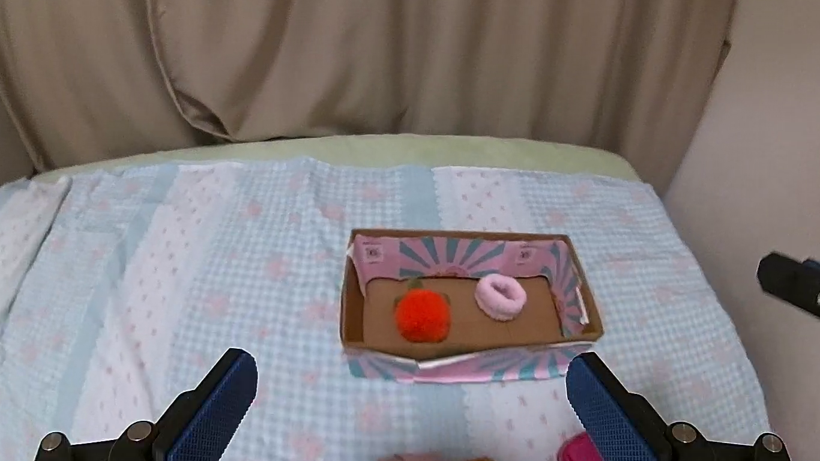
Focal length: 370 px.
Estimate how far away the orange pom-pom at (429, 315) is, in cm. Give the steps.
Actual size ≈ 7.3 cm
Edges: (394, 315), (450, 315)
Size in the image = 450 - 394 = 56 px
Distance from the camera = focal length × actual size / size in the image = 370 × 7.3 / 56 = 48.2 cm
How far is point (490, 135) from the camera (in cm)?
90.8
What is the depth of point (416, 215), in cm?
66.2
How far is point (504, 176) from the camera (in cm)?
74.8
